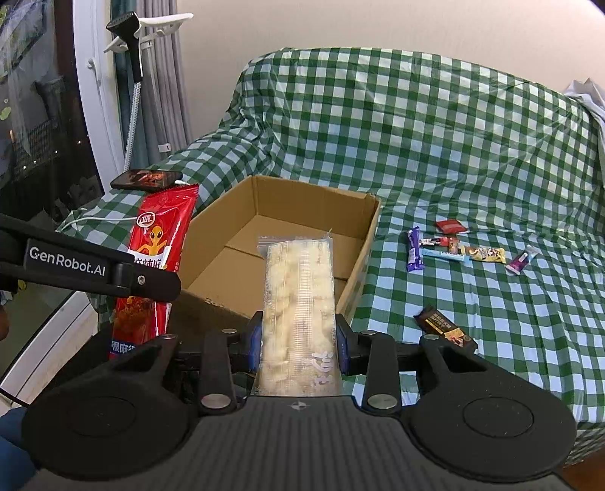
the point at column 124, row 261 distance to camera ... 4.0 inches
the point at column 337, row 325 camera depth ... 4.9 inches
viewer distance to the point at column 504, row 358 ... 13.7 inches
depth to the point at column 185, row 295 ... 12.9 inches
